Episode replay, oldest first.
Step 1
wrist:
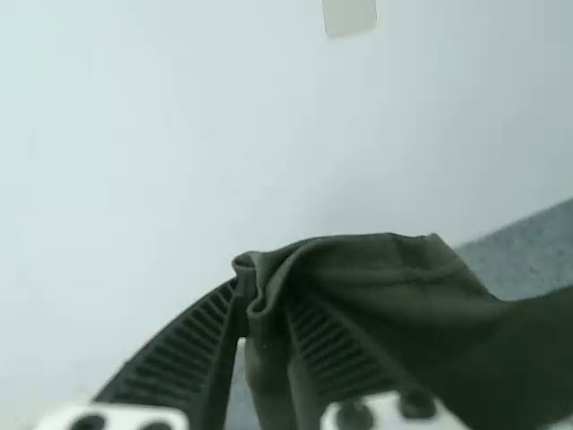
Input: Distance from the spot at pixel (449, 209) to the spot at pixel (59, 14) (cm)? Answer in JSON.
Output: {"result_cm": 53}
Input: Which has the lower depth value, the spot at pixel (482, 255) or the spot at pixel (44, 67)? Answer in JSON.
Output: {"result": "spot at pixel (44, 67)"}
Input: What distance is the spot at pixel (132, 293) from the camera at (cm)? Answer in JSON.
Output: {"result_cm": 54}
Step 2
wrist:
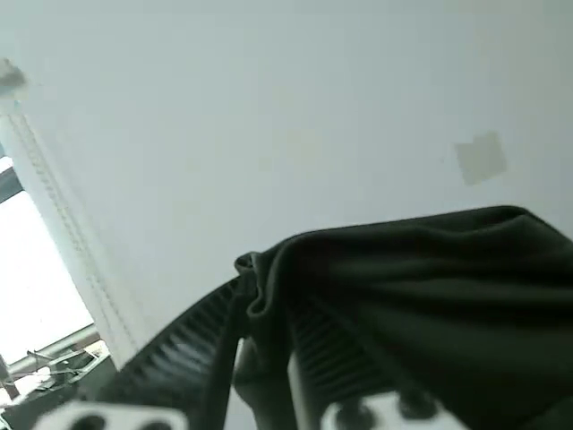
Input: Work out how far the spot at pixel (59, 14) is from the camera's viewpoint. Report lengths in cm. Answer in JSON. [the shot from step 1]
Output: {"result_cm": 40}
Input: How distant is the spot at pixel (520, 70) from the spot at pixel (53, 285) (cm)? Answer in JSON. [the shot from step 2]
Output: {"result_cm": 164}
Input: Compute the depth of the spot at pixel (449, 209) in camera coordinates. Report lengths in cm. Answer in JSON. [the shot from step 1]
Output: {"result_cm": 58}
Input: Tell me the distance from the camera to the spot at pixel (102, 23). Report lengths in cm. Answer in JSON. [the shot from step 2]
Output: {"result_cm": 61}
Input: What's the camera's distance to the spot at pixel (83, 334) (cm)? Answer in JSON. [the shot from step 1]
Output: {"result_cm": 55}
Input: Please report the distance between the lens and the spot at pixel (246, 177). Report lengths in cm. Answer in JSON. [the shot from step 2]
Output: {"result_cm": 63}
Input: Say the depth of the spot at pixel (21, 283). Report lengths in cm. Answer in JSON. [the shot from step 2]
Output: {"result_cm": 157}
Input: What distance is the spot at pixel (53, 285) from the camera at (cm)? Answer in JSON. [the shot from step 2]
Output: {"result_cm": 156}
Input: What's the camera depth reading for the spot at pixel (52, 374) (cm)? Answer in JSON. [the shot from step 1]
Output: {"result_cm": 57}
